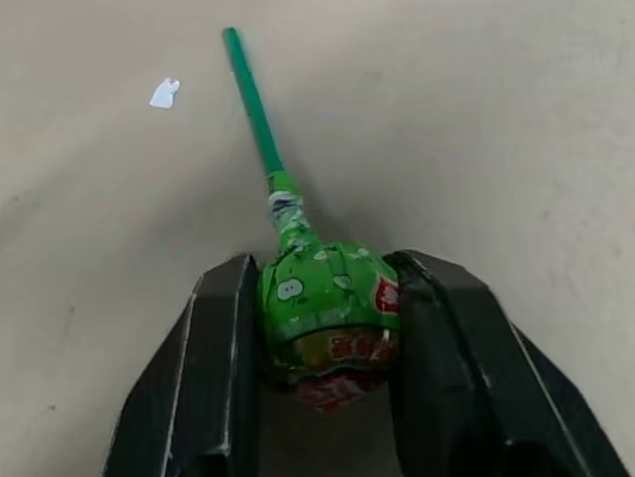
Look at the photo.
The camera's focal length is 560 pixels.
Input: Estimate the camera's range to the surface at (9,254). Report lengths in centimeters. A rough figure will do.
Output: Around 10 cm
Input: Distance, the surface at (279,417) to the surface at (414,27), in centimeters? A rough figure will do.
Output: Around 10 cm
Input: what is distance of the green lollipop at (321,314) to the camera
Report lengths in centimeters. A rough figure will do. Write "n/a" for anything that's not in the picture.
Output: Around 8 cm
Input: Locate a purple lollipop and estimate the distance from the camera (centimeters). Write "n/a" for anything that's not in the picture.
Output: n/a
